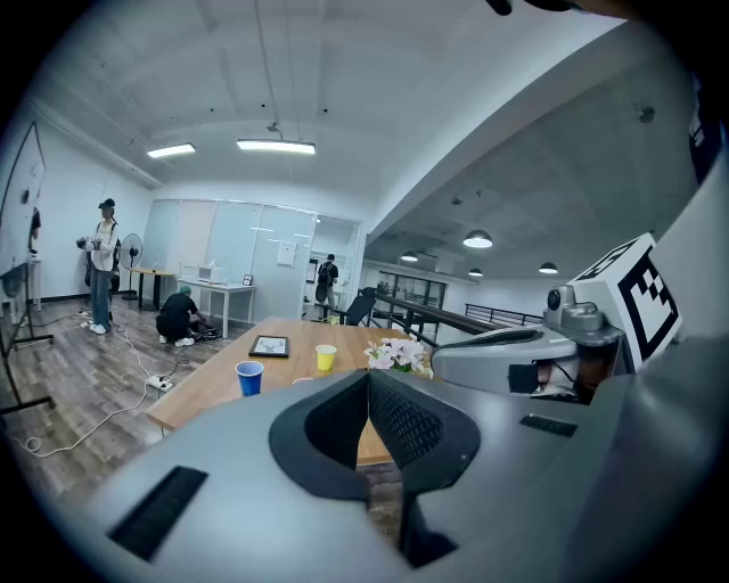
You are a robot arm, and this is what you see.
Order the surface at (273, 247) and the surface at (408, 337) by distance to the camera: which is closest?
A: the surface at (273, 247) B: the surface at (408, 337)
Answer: B
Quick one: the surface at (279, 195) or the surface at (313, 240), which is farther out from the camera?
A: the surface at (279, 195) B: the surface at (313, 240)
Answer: B
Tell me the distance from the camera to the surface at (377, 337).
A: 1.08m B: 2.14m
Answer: A
